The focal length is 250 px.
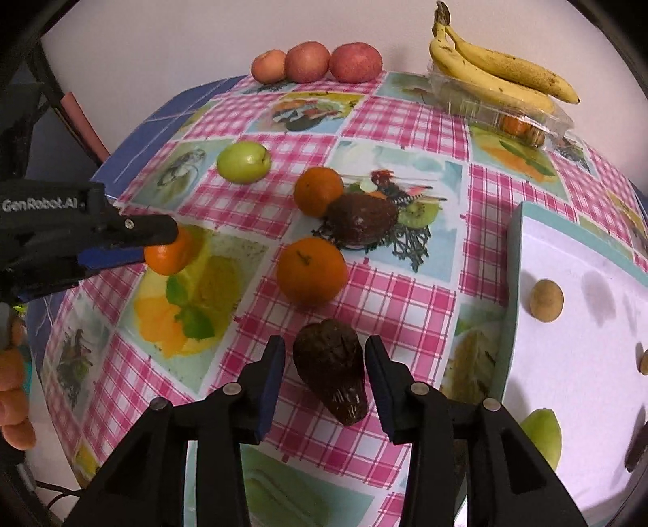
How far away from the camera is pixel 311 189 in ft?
0.51

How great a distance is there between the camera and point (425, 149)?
0.19 meters

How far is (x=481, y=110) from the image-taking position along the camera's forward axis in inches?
7.20

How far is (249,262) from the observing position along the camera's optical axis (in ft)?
0.55

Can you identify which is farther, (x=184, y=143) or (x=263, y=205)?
(x=184, y=143)

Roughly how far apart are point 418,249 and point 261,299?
0.350 feet

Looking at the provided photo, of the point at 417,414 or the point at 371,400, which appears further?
the point at 371,400

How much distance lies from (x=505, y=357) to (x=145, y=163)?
0.46m

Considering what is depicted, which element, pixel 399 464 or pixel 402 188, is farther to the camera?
pixel 402 188

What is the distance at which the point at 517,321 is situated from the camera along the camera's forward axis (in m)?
0.09

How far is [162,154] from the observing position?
27.8 centimetres

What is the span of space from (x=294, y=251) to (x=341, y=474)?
124 mm

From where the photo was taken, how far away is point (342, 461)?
106 millimetres

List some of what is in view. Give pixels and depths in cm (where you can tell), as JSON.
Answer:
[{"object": "green apple", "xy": [243, 162], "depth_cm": 17.8}, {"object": "green fruit", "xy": [543, 436]}, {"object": "white tray", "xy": [514, 260], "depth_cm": 11.3}, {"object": "dark avocado", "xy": [330, 367], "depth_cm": 10.0}, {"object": "small brown fruit", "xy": [546, 300]}]

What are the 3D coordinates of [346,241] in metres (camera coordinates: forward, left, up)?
(0.147, -0.014, 0.022)

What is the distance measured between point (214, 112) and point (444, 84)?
323mm

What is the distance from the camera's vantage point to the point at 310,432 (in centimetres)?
11.6

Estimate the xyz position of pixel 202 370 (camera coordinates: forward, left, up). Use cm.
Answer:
(13.9, 7.8, -5.9)
